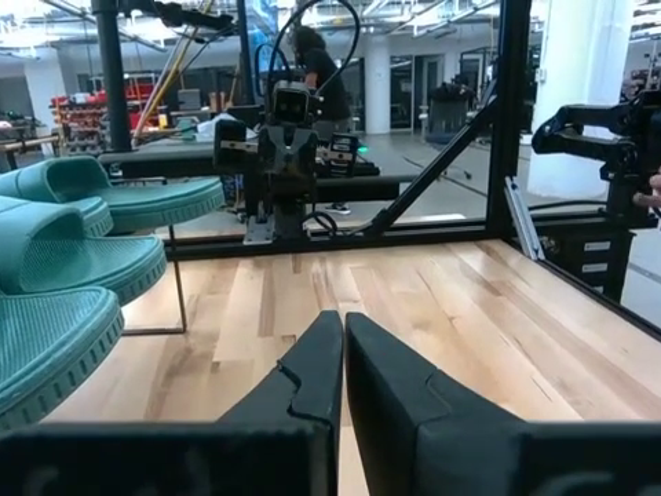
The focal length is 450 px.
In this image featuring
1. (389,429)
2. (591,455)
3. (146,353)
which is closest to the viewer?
(591,455)

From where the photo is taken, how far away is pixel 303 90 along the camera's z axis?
508mm

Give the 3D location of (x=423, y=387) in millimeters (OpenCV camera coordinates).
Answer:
(14, 21, 68)

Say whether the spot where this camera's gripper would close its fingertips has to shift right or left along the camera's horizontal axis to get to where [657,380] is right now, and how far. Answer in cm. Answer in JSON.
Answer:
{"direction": "right", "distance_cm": 23.6}

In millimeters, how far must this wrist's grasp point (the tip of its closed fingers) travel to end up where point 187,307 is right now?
386

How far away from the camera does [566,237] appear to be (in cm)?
75.5

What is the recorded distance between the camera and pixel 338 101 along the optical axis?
0.596 meters

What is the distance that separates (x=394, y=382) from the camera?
70mm

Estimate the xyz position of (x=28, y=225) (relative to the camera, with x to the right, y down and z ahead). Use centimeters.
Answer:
(-18.7, -1.4, 26.3)

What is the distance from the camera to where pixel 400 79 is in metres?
3.578

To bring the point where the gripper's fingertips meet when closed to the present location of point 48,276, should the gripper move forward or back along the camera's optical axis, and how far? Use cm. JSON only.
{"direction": "forward", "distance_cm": 15.9}

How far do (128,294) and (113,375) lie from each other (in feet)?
0.443

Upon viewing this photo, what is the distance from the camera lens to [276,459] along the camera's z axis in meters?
0.035

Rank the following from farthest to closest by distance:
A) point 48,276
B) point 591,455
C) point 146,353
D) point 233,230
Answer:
point 233,230 > point 146,353 > point 48,276 > point 591,455

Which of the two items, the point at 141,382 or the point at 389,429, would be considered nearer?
the point at 389,429

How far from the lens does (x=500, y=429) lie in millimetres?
40

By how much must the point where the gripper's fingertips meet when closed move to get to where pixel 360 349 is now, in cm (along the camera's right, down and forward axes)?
(0.3, -0.1, -2.5)

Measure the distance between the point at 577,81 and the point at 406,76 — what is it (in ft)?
3.884

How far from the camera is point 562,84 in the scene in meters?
3.166

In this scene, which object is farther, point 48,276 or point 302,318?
point 302,318

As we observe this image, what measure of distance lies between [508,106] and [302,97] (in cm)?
34.6

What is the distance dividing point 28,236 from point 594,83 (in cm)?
356.9

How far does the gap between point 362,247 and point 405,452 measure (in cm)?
54.4

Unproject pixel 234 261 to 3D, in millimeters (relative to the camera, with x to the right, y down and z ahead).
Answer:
(-125, 17, 575)

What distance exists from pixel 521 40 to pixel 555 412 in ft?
1.795

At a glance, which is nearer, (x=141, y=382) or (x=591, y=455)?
(x=591, y=455)

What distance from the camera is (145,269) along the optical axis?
0.281 m
